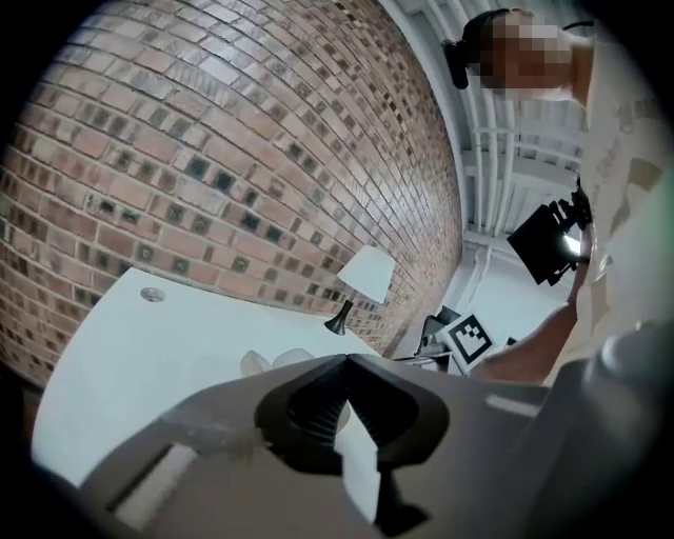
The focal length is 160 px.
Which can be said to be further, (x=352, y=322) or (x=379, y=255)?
(x=352, y=322)

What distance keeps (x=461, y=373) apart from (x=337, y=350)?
398 millimetres

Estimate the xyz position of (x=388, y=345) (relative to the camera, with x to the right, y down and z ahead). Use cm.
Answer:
(48.7, 74.7, 150.3)

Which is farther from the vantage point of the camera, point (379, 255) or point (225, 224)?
point (379, 255)

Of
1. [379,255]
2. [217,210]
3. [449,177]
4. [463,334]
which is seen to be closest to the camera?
[463,334]

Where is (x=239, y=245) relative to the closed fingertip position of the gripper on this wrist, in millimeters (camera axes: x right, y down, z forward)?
(-285, -128, 282)

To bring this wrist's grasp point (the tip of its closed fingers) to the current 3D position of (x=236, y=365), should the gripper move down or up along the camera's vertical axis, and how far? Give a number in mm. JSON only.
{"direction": "down", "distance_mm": 113}

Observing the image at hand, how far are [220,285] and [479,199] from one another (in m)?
2.740

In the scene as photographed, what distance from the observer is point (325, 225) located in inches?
21.63

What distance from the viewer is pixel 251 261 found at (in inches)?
16.86

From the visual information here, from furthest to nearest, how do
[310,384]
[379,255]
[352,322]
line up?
1. [352,322]
2. [379,255]
3. [310,384]

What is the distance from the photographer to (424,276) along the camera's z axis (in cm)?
144.9

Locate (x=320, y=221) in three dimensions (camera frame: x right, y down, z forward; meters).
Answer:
(-0.067, -0.176, 0.529)

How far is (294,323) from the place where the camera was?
50.2 centimetres

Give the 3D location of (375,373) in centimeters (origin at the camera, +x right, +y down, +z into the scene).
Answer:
(1.9, 5.4, 7.6)

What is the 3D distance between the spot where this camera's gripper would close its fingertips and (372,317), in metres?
0.971

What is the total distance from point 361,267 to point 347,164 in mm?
377

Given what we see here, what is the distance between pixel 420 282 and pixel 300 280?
1252 millimetres

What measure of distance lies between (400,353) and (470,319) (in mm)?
2229

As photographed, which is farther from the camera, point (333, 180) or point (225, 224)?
point (333, 180)

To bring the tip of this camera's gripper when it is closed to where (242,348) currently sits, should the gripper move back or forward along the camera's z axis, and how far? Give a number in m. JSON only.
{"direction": "forward", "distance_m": 0.167}

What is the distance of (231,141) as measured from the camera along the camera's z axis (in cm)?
27.5

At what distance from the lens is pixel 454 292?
2437 mm

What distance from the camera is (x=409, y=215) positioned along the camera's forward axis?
0.878 m

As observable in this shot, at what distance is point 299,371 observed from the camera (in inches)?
3.08

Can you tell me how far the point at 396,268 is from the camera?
999 mm

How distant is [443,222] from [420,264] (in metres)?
0.519
